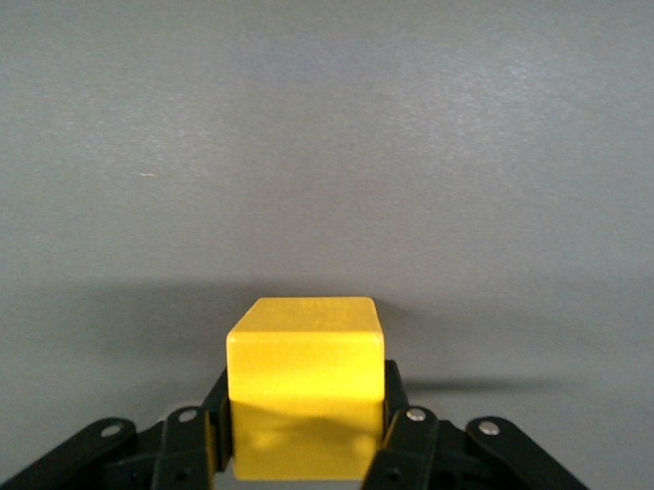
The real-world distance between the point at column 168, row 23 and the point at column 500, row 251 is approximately seventeen centimetres.
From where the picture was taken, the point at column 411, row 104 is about seventeen centimetres away.
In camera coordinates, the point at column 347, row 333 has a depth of twelve centimetres.
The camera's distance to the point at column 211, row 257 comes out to seventeen centimetres.
